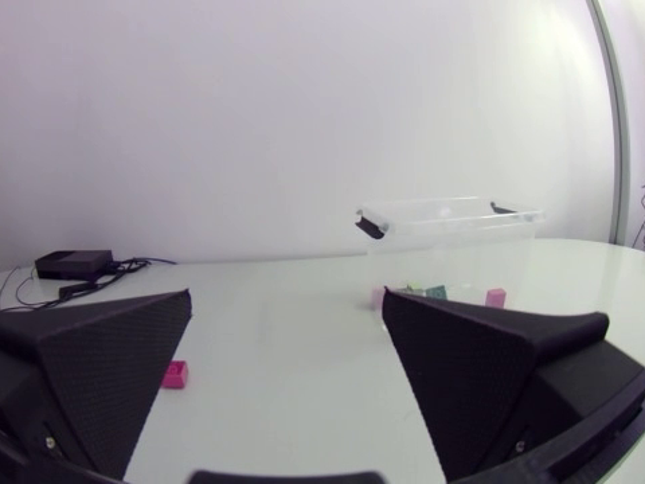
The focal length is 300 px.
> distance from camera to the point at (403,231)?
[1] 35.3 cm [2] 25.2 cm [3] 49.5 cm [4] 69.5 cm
[1]
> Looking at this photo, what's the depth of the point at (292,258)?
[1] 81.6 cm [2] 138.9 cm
[1]
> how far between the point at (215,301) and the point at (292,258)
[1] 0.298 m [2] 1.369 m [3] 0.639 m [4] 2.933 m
[1]
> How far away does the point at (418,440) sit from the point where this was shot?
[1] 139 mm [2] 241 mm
[2]
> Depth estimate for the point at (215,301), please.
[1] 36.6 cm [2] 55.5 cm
[2]
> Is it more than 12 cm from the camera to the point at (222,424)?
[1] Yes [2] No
[1]
